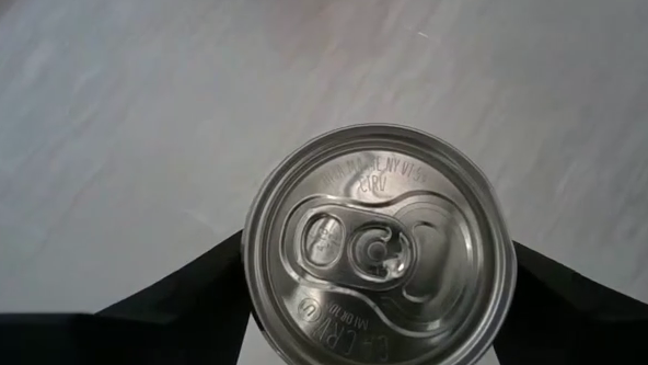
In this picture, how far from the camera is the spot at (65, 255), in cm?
19.9 cm or so.
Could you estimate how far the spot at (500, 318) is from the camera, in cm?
Its depth is about 6.9 cm.
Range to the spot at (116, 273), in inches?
Estimated at 7.7 in.
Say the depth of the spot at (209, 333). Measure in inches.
About 2.6 in from the camera.
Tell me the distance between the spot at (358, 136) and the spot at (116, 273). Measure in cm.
Roughly 17.8 cm.
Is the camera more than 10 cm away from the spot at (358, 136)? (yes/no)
no
